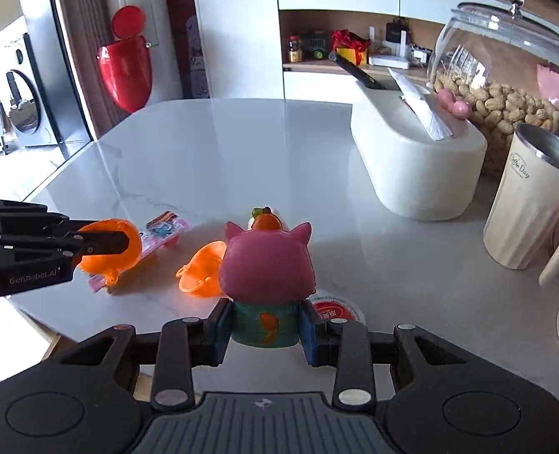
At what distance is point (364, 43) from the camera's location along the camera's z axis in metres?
1.306

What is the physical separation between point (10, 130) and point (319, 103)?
1758 millimetres

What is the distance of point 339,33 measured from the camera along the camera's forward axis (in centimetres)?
130.6

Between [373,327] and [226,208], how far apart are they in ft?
0.710

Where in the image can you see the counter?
(239,147)

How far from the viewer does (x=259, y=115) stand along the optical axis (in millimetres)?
581

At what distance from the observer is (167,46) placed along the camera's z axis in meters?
1.339

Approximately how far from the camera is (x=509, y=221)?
0.234m

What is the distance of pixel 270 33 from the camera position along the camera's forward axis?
1206 mm

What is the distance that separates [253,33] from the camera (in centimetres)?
121.3

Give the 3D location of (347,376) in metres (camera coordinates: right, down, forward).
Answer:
(0.016, 0.035, 0.065)

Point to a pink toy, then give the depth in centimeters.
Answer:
(266, 272), 11.6 centimeters

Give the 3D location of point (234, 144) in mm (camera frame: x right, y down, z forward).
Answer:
(-72, -134, 489)

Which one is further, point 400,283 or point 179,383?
point 400,283

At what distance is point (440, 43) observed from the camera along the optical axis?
13.53 inches

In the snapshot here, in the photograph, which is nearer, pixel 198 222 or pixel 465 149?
pixel 465 149

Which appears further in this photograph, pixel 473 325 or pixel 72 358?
pixel 473 325

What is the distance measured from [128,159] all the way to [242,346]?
1.336 feet

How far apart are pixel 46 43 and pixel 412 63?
1.817m
